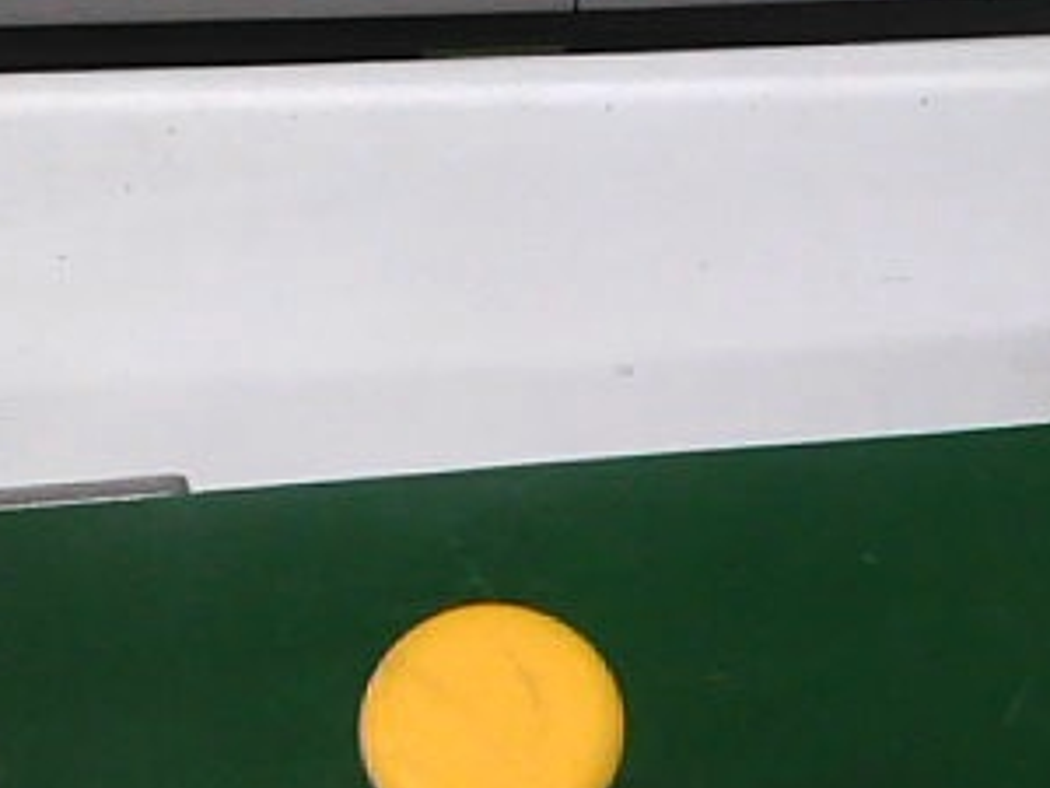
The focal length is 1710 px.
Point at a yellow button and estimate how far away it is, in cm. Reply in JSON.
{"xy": [488, 709], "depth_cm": 26.3}
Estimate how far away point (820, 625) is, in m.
0.339
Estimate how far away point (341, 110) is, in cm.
49.7
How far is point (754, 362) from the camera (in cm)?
45.6
